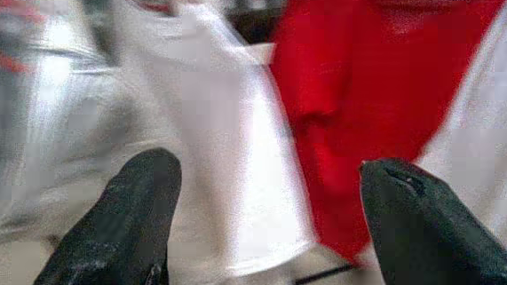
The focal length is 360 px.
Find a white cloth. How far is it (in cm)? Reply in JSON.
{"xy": [237, 209], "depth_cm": 35.2}
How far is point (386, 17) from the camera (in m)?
0.473
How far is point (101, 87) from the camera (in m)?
0.305
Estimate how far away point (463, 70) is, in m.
0.461
